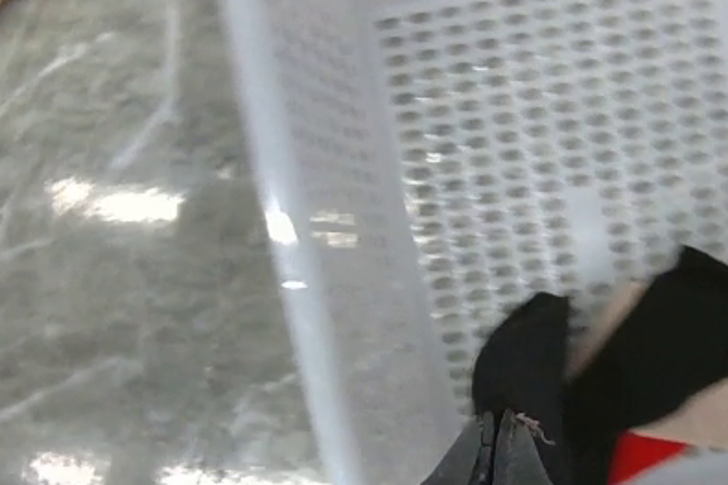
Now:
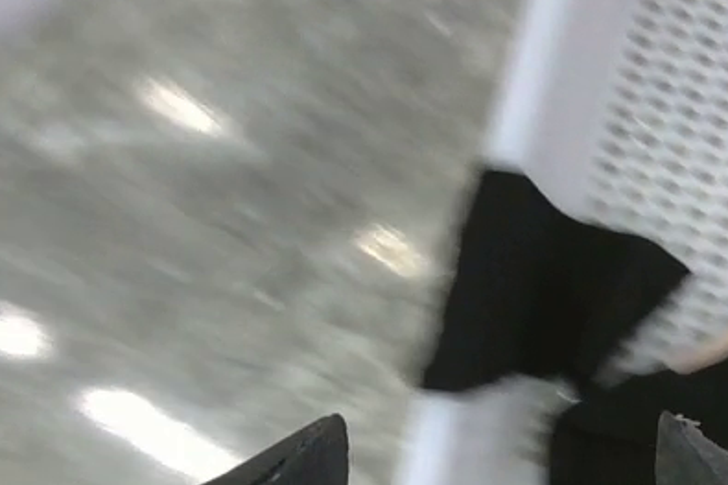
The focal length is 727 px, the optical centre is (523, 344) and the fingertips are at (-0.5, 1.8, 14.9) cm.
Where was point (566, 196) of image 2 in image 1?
[410, 271]
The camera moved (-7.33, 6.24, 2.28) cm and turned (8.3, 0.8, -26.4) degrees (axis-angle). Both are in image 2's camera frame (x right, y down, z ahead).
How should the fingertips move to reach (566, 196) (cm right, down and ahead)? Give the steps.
In image 1: (410, 271)
Lens distortion: small
Without the rotation = (410, 271) rotated by (-8.3, -0.8, 26.4) degrees = (421, 328)
Parallax in x = 421 - 566 = -145 px
Pixels from centre = 421 - 523 = -102 px
Depth = (focal length * move right - pixels from centre * move ahead) / parallax = (727 * (-7.33) - (-102) * 2.28) / (-145) = (-5328.91 - (-232.56)) / (-145) = -5096.35 / (-145) = 35.1 cm
Right of the camera = (x - centre x) * depth / focal length = (566 - 523) * 35.1 / 727 = 2.1 cm
Down from the camera = (y - centre y) * depth / focal length = (196 - 344) * 35.1 / 727 = -7.1 cm
Offset = (right, down, depth) - fingertips = (2.1, -7.1, 35.1) - (-0.5, 1.8, 14.9) = (2.6, -8.9, 20.2) cm
Between the fingers? no
